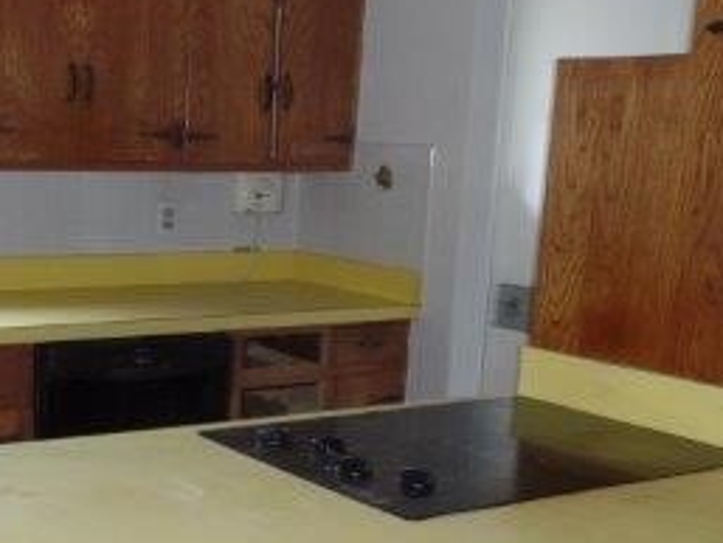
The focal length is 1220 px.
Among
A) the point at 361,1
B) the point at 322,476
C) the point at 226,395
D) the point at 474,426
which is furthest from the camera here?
the point at 361,1

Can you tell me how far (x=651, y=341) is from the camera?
2320mm

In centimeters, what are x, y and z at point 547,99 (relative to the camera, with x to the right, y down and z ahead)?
(49, -46, 349)

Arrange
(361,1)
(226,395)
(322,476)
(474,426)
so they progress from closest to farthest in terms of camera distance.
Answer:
(322,476) → (474,426) → (226,395) → (361,1)

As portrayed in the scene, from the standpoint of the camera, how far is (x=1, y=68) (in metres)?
3.31

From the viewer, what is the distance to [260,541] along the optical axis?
1526mm

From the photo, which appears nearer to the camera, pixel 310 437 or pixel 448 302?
pixel 310 437

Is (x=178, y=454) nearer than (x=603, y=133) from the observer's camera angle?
Yes

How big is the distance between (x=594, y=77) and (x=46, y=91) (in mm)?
1648

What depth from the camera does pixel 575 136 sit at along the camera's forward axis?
96.4 inches

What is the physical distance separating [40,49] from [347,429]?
175 centimetres

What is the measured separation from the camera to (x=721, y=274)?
2211 mm

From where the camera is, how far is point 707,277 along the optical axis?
2232 millimetres

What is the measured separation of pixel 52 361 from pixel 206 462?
4.40ft

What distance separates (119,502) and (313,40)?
8.38 ft

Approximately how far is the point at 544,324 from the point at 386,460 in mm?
668

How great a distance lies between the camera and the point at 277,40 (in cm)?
389

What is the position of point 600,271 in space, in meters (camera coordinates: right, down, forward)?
(0.44, 0.01, 2.40)

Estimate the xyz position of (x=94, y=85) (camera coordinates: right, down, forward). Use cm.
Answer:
(-76, -53, 350)

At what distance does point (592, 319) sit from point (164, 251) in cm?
193

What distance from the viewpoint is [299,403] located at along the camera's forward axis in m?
3.68

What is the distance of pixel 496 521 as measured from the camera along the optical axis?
1.67 metres
